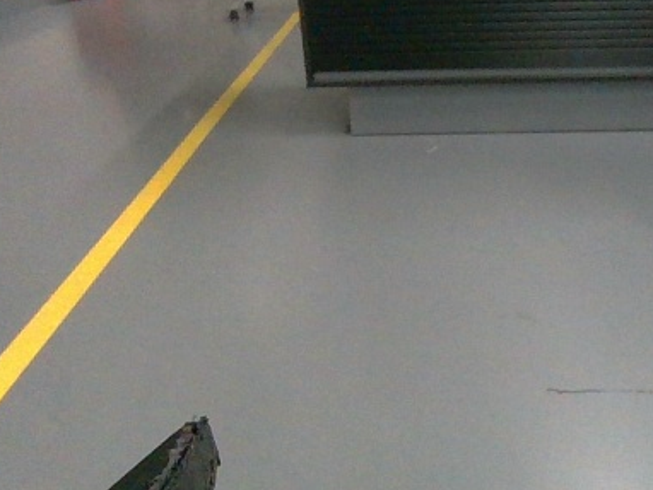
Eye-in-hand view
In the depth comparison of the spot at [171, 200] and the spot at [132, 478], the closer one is the spot at [132, 478].
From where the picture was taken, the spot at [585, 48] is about 162 centimeters away.
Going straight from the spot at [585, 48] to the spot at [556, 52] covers 7 centimeters.
